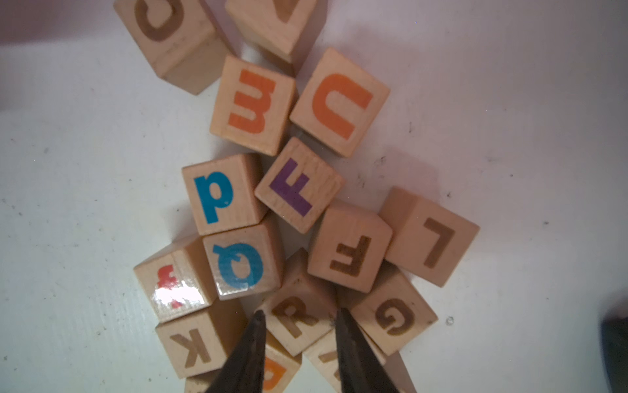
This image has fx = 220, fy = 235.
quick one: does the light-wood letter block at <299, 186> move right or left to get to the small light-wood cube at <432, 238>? right
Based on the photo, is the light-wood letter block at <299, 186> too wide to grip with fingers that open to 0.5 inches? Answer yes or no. yes
